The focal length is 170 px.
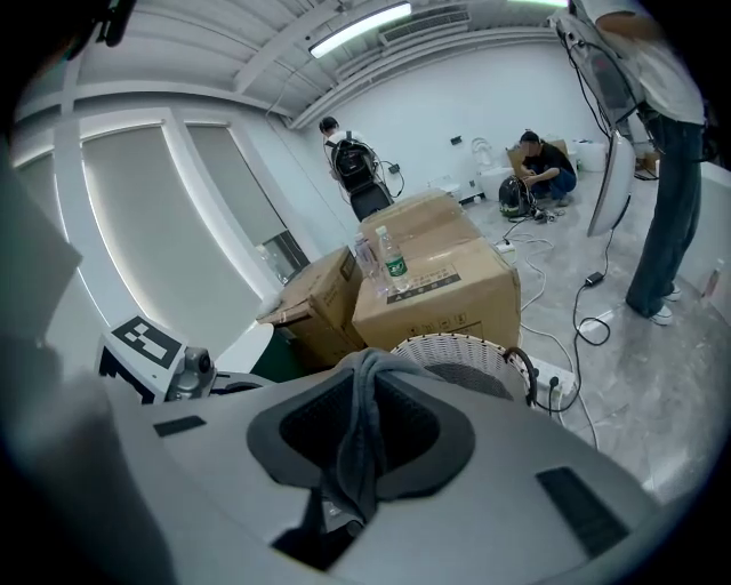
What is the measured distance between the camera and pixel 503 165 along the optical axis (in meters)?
1.792

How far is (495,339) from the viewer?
509 millimetres

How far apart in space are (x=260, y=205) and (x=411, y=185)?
2161mm

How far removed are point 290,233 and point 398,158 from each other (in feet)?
6.476

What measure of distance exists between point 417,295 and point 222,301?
1.310 metres

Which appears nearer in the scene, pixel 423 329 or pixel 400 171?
pixel 423 329

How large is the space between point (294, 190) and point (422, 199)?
5.532 feet

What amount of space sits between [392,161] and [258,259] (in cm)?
240.9

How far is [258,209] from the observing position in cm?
146.9

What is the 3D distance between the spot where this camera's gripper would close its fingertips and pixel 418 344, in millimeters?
415

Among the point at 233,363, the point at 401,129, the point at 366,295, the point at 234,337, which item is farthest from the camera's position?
the point at 401,129

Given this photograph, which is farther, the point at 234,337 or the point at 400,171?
the point at 400,171

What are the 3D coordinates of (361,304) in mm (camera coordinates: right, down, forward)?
(-25, 63, 637)

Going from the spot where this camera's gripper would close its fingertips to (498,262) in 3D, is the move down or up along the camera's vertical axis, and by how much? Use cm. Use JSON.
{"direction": "up", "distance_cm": 12.9}

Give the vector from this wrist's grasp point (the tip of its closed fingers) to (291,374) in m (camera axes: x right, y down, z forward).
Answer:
(-0.310, 0.307, 0.530)

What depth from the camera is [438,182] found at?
224.4 centimetres

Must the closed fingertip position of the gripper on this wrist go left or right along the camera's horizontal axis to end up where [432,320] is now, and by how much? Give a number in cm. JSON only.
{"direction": "right", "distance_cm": 20.6}

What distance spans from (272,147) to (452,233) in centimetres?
233.1

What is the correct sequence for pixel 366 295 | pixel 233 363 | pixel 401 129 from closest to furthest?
pixel 366 295 < pixel 233 363 < pixel 401 129

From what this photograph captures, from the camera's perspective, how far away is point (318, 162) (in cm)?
251.9

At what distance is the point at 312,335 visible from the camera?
805 mm

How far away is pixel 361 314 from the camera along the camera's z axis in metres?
0.585

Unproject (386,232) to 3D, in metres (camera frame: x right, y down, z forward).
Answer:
(0.056, -0.168, 0.510)

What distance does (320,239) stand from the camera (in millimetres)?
2016

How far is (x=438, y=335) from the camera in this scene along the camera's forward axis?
0.438 meters

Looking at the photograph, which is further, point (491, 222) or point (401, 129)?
point (401, 129)

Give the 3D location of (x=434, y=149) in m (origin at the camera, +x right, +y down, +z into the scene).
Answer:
(0.995, -2.079, 2.083)
